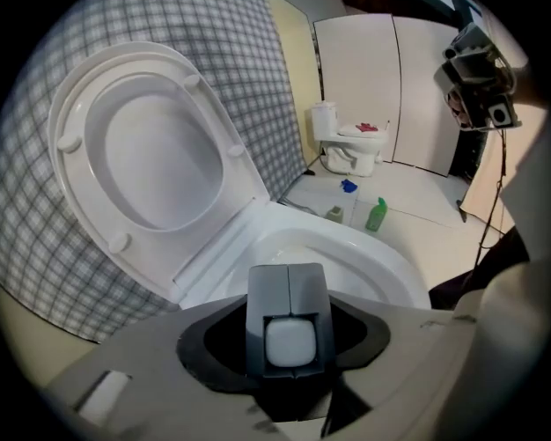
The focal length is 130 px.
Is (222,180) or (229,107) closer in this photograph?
(222,180)

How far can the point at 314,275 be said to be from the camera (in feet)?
0.281

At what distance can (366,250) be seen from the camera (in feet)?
0.757

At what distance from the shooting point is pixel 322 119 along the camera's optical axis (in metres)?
0.901

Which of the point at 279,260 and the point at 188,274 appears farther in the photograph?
the point at 279,260

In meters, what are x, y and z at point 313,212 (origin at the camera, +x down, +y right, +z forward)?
(-0.056, 0.270, 0.911)

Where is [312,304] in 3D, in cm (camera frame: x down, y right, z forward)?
(5.2, 2.2, 7.3)

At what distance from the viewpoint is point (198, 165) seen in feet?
0.900

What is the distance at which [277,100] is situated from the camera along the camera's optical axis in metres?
0.677

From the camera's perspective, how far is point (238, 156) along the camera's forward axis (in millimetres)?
294

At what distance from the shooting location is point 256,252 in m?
0.321

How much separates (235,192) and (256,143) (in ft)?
1.648

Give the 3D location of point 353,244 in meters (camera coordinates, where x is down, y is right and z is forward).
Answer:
(0.049, 0.161, 0.248)

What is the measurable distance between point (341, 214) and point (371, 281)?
53.9 centimetres

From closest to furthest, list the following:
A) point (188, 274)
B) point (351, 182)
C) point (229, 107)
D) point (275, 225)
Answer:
1. point (188, 274)
2. point (275, 225)
3. point (229, 107)
4. point (351, 182)

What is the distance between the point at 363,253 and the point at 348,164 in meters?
1.223

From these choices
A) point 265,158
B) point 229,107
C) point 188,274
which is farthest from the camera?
point 265,158

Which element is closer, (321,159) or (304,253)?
(304,253)

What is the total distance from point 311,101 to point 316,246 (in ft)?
4.771

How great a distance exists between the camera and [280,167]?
35.84 inches

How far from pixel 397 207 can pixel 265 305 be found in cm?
112.9

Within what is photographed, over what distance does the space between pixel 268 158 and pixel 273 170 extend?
94 millimetres

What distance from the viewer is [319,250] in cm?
32.7
